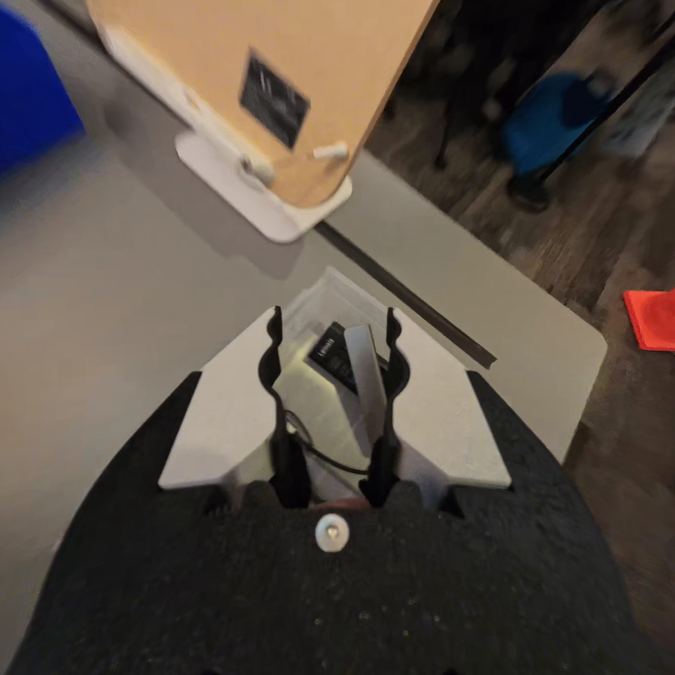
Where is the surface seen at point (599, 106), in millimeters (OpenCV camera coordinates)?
(1292, -1139, 1398)

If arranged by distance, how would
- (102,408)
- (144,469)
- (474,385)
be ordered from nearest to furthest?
(144,469)
(474,385)
(102,408)

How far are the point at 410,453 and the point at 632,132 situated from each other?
2210mm

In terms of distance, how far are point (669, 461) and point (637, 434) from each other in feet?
0.487

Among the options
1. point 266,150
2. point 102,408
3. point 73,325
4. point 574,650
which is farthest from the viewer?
point 73,325

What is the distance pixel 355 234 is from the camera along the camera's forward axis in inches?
16.40

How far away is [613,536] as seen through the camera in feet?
3.235

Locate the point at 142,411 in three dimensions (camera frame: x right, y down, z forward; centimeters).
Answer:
(-20.4, 7.7, 29.6)

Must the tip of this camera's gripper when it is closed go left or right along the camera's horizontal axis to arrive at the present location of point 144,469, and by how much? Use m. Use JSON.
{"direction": "left", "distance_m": 0.043}

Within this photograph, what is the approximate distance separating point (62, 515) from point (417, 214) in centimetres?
55.3

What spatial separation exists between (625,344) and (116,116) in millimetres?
1878

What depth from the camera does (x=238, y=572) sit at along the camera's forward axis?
45mm

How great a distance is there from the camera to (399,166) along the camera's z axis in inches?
56.43

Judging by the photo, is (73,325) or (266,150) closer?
(266,150)

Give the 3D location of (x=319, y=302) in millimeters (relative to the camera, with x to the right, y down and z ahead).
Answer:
(-19, -37, 298)

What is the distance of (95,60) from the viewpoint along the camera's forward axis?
1.424 feet

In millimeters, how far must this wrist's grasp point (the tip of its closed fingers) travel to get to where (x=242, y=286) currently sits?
246

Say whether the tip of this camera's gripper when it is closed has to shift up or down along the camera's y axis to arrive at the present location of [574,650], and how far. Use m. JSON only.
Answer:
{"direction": "down", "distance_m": 0.057}

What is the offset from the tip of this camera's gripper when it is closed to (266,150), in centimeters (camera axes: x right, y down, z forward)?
(-6.5, -15.8, 11.0)

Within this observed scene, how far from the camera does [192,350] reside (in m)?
0.325

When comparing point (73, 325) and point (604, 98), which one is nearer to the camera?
point (73, 325)

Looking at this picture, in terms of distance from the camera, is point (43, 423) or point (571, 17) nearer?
point (43, 423)

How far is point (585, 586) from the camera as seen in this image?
0.152 feet

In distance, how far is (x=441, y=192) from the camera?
4.673ft

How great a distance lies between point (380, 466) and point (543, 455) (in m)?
0.256

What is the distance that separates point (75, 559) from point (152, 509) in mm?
12

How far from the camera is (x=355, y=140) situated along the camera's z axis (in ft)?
0.730
